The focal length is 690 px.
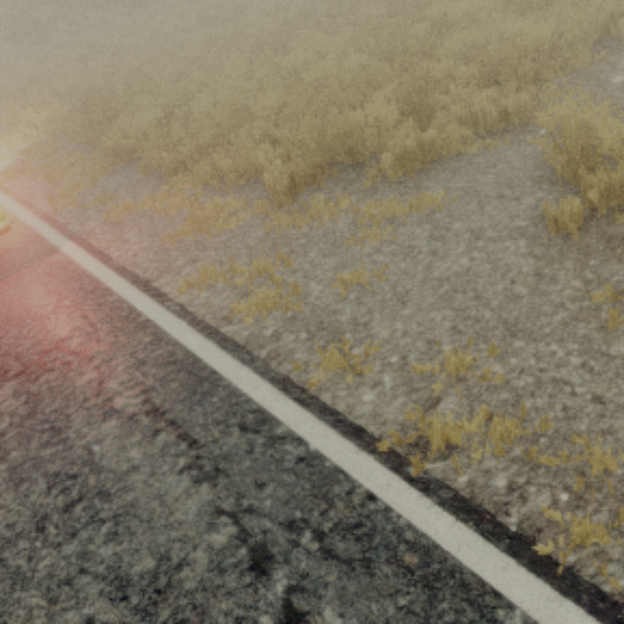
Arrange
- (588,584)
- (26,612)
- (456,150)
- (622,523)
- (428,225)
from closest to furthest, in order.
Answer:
1. (588,584)
2. (622,523)
3. (26,612)
4. (428,225)
5. (456,150)

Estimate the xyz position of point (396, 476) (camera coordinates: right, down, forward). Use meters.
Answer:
(0.47, 0.89, 3.74)

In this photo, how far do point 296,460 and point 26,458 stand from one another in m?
2.07

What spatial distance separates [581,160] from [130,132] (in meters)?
7.65

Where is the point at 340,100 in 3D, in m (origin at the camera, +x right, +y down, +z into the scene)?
(0.40, -2.86, 9.33)

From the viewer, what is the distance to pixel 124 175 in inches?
419

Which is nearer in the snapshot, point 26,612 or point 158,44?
point 26,612

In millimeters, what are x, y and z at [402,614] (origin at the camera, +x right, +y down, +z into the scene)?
(407, 1330, 3027)

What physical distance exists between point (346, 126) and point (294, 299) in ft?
9.71

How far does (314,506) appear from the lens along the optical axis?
147 inches

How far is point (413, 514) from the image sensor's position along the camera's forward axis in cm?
347

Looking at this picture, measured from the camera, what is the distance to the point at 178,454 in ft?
14.6

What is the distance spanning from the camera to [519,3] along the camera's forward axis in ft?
37.2

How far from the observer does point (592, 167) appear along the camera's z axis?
6306 mm

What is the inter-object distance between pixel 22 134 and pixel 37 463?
1256cm

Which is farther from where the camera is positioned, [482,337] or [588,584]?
[482,337]

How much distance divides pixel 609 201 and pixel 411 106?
3709mm

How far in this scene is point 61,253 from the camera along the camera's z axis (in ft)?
27.1

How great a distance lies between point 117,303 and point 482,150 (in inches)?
164

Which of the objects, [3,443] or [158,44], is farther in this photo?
[158,44]

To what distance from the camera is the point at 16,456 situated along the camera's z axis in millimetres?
4972

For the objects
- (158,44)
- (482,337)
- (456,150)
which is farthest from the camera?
(158,44)

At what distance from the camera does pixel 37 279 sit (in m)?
7.75
